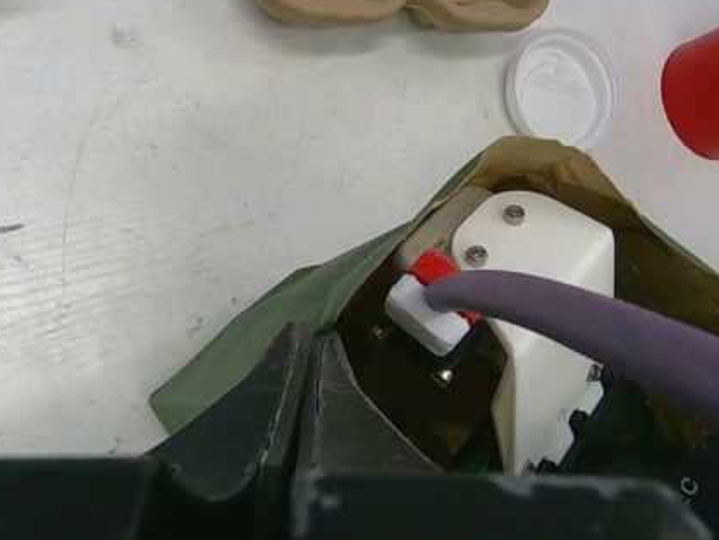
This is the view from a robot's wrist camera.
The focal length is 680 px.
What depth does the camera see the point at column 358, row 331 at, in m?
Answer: roughly 0.188 meters
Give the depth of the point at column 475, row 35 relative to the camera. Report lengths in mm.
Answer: roughly 499 millimeters
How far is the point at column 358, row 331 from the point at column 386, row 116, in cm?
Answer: roughly 29.8 centimeters
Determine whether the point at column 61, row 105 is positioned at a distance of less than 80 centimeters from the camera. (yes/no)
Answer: yes
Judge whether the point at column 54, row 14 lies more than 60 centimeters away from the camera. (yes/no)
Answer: no
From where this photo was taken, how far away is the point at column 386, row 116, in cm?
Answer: roughly 46.0 centimeters
